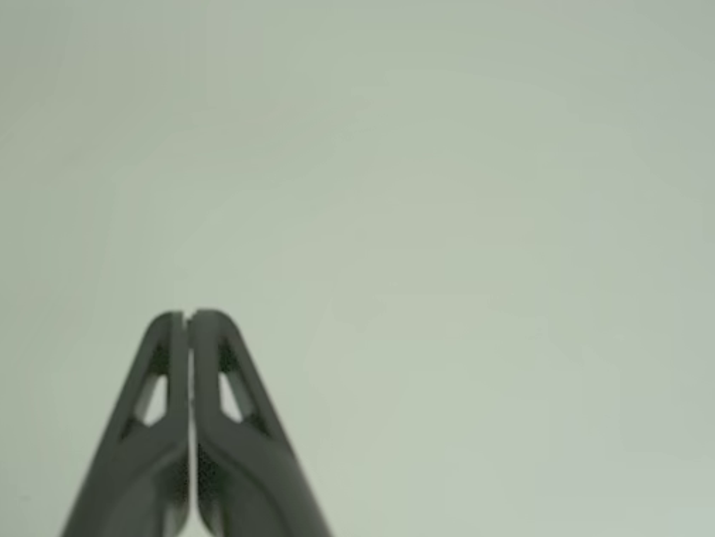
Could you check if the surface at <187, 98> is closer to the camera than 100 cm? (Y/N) Y
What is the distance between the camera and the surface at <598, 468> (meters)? Roughly 0.913 m from the viewpoint.
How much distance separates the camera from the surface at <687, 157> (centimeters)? Estimated at 75.4 cm.
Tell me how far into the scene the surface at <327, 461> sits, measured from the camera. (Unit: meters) Approximately 0.846 m.
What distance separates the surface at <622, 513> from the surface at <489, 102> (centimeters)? Around 56.1 cm.
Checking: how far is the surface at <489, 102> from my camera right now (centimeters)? Roughly 69.7 cm.
